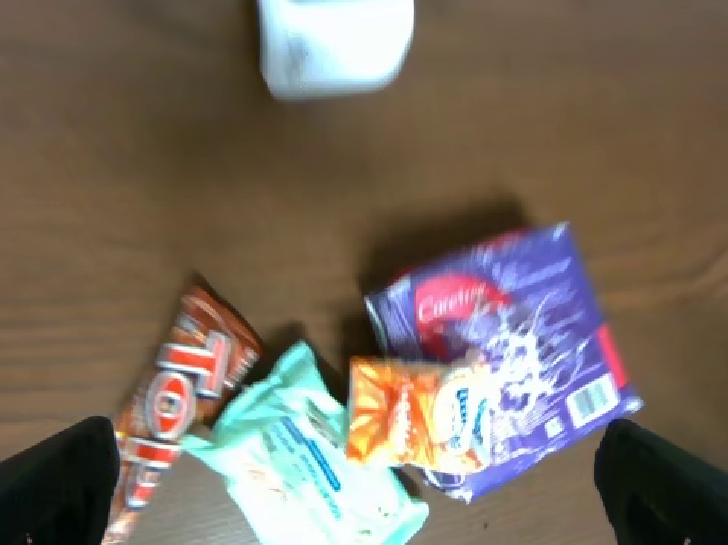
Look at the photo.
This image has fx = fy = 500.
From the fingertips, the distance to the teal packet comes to 7 inches.
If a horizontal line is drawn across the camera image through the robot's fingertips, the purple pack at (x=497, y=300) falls above it.
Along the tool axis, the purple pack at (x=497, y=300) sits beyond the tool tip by 6 inches.
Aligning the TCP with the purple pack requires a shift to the right.
